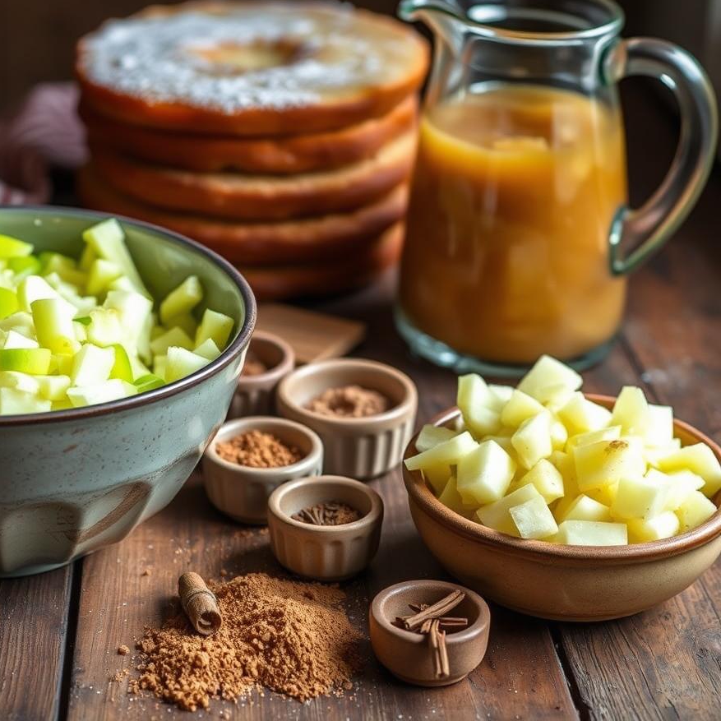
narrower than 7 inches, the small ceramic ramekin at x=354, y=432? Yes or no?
Yes.
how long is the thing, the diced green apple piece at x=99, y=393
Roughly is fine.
1 inch.
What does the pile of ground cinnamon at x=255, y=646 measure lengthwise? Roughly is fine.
4 inches.
